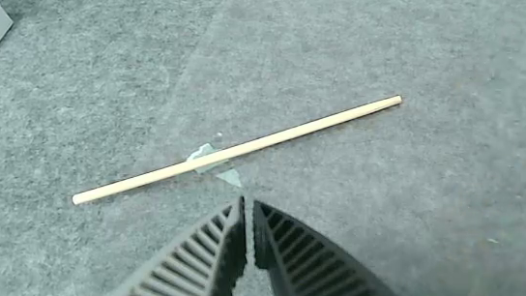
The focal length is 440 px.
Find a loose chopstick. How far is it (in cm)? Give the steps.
Pixel: (233, 149)
Edges: (72, 201), (401, 99)
Size in the image = √((401 - 72)² + (201 - 99)²) = 344 px
Actual size ≈ 19.3 cm
Depth = focal length · actual size / size in the image = 440 · 19.3 / 344 = 24.7 cm
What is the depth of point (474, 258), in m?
0.203
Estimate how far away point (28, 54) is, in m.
0.312
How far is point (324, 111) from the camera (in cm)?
25.8
